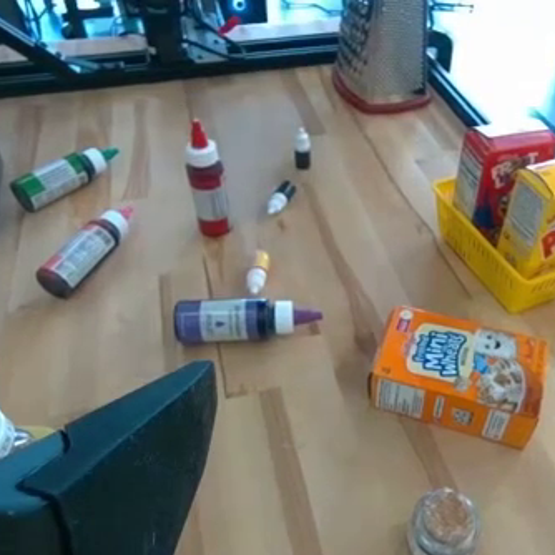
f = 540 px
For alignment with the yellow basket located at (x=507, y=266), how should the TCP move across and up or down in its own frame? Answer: 11.7 cm to the right; 8.5 cm down
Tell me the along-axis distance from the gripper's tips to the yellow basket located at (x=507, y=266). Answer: roughly 34.4 cm
